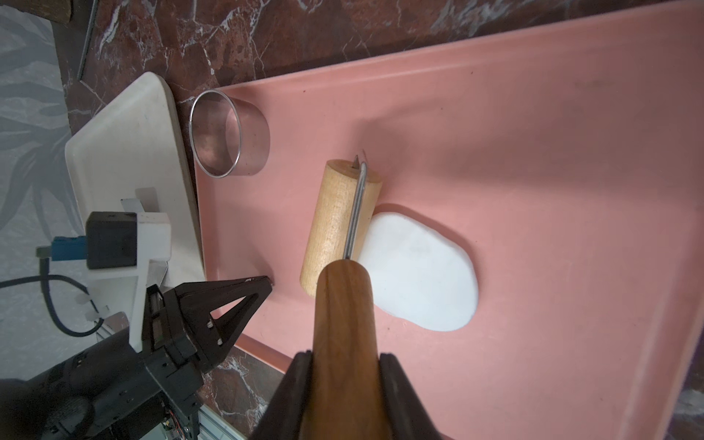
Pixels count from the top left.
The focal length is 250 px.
### So how far away from us is the point at (74,28) in this picture? Measure in centimetres.
39.1 cm

### Find the distance between the point at (108,223) and the camera. Measure in centimetres.
15.9 cm

### Which one is more in the foreground, the point at (446,377) or the point at (236,29)?
the point at (446,377)

### which is nearer, the point at (148,136) or the point at (418,208)
the point at (418,208)

### Compute the depth of the point at (347,383) in camera coordinates. Measure in centimetres.
6.8 cm

